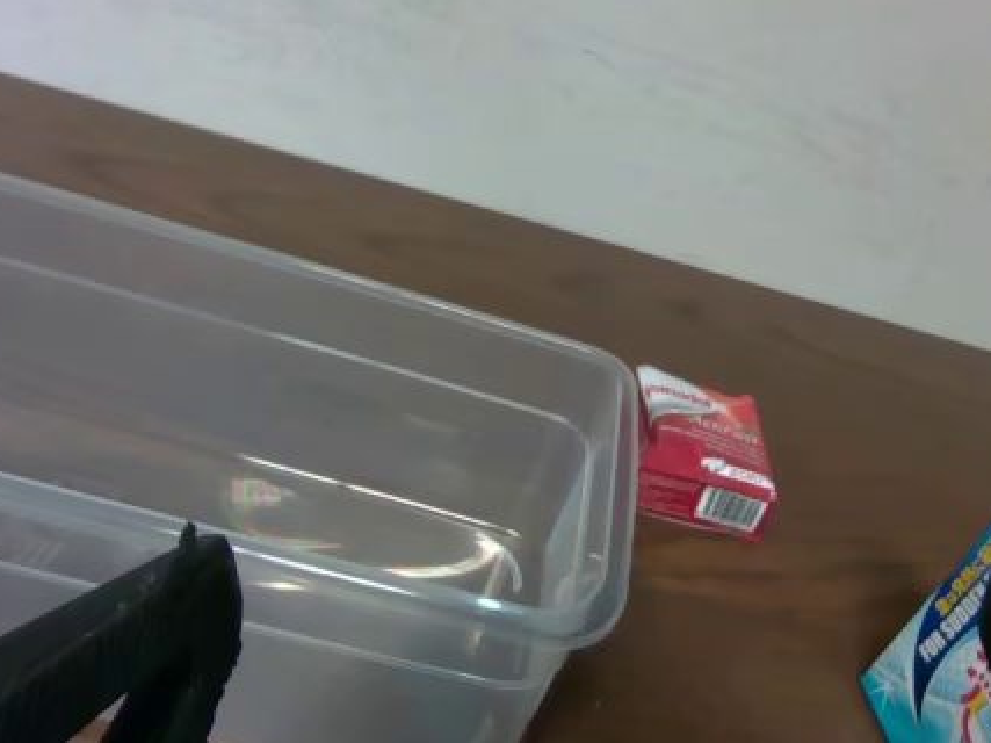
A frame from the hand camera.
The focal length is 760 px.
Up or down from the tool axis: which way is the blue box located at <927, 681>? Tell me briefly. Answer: You'd move down.
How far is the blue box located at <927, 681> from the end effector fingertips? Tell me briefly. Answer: It measures 9.3 inches.
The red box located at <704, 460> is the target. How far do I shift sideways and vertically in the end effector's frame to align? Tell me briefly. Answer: It's 1.7 inches to the right and 5.4 inches down.
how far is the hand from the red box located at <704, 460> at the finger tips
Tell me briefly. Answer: About 10.6 inches from the red box located at <704, 460>.
